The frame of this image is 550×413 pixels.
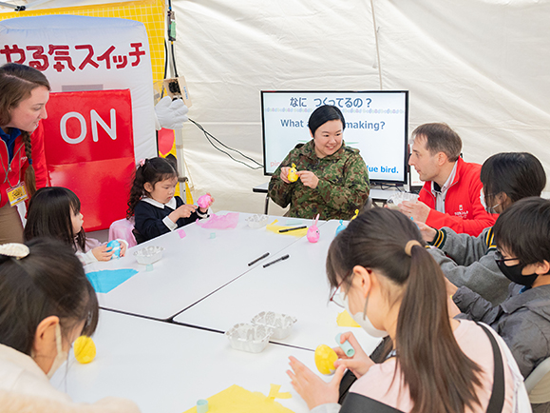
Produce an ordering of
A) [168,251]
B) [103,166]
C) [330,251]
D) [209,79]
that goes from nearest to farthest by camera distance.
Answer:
[330,251] < [168,251] < [103,166] < [209,79]

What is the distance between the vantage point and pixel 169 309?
1.65m

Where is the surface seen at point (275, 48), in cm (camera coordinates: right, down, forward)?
(0, -147, 452)

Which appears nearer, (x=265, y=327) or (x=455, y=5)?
(x=265, y=327)

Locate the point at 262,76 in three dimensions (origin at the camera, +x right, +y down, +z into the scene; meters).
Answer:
(-0.12, -1.24, 4.66)

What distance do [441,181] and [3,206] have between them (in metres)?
2.25

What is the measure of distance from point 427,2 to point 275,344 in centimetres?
342

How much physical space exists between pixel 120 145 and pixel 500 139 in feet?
9.74

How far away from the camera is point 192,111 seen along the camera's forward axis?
5.09m

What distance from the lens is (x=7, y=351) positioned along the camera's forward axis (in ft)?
2.61

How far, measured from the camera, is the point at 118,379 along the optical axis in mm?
1248

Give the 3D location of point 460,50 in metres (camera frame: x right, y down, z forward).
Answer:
(1.47, -1.24, 3.92)

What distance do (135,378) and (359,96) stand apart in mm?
3049

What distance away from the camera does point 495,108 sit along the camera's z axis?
13.0ft

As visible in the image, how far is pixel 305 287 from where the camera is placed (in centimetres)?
182

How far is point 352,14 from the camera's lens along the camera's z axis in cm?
417

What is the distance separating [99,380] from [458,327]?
89cm

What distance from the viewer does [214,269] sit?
2.03m

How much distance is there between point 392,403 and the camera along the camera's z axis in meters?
0.90

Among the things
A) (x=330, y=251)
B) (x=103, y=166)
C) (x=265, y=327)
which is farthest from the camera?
(x=103, y=166)

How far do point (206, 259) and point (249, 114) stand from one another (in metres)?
2.93

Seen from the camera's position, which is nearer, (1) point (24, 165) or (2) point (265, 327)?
(2) point (265, 327)

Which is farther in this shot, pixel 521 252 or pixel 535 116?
pixel 535 116
